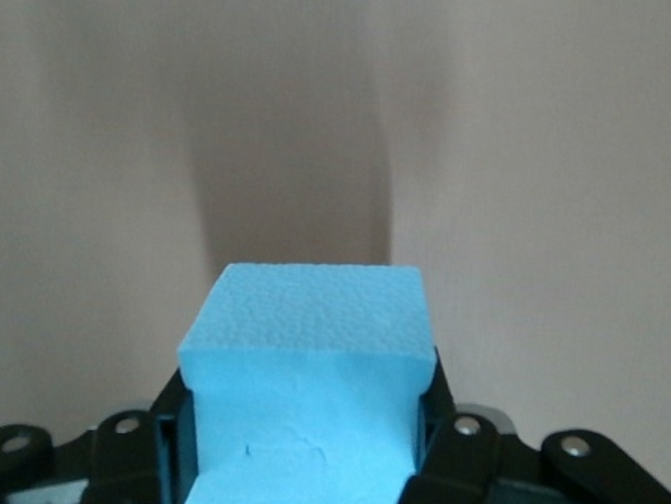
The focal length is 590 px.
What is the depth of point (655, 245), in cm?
22.3
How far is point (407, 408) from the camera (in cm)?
12.8
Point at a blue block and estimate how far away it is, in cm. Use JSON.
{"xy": [309, 359], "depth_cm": 12.6}
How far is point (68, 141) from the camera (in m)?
0.213
